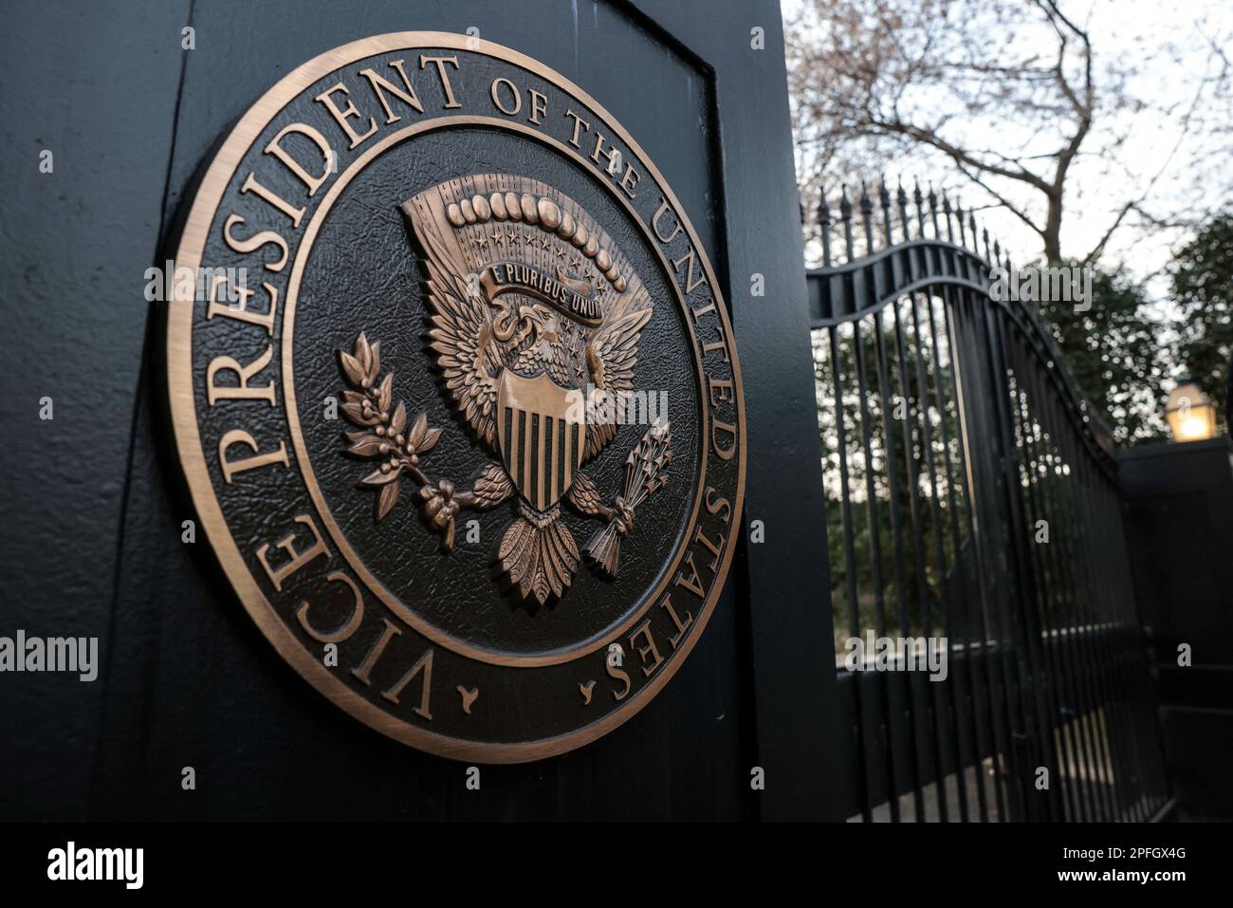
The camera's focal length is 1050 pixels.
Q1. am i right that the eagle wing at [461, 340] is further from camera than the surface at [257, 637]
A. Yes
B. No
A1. A

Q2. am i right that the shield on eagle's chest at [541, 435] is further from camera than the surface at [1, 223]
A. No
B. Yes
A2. B

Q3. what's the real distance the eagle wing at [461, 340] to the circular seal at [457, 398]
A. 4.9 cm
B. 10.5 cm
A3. A

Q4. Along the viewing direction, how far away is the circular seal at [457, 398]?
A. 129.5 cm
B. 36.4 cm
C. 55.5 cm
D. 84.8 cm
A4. D

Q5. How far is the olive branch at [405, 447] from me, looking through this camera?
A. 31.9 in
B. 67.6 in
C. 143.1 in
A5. A

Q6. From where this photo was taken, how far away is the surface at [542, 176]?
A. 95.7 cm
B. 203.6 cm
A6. A

